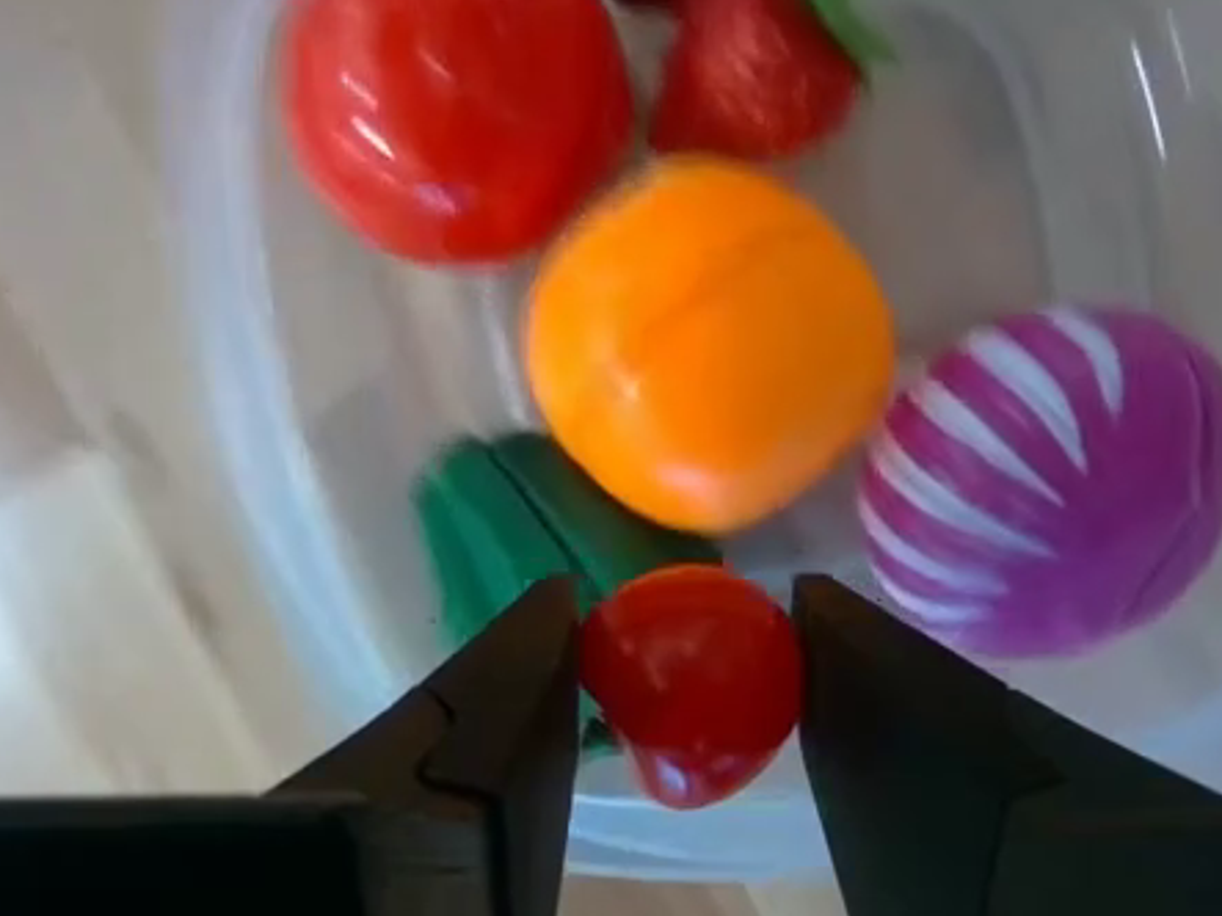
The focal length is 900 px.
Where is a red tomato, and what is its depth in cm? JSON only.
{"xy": [453, 100], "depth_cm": 12.8}
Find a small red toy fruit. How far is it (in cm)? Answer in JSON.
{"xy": [690, 685], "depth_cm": 9.0}
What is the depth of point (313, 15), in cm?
13.2
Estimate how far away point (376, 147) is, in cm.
13.0
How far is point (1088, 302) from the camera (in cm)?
15.6
